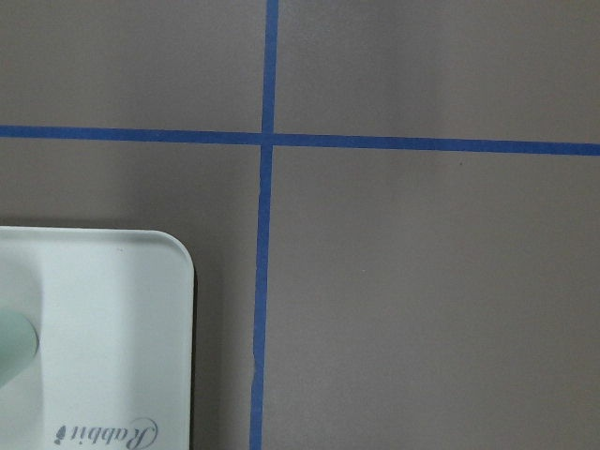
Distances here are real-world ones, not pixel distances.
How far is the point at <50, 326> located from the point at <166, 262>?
distance from the point at <50, 326> to the point at <166, 262> is roughly 115 mm

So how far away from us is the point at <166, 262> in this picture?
From where the picture was taken, the point at <166, 262> is about 367 mm away.

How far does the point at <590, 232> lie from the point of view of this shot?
The point at <590, 232> is at a depth of 369 mm.

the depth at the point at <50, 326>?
The estimated depth of the point at <50, 326> from the camera is 369 mm.

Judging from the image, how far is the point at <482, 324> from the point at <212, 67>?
The point at <482, 324> and the point at <212, 67> are 319 mm apart.

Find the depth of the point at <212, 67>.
The z-distance from the camera to the point at <212, 67> is 369 mm.

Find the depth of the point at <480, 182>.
The point at <480, 182> sits 369 mm from the camera.

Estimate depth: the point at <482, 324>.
The range from the camera to the point at <482, 324> is 370 mm.

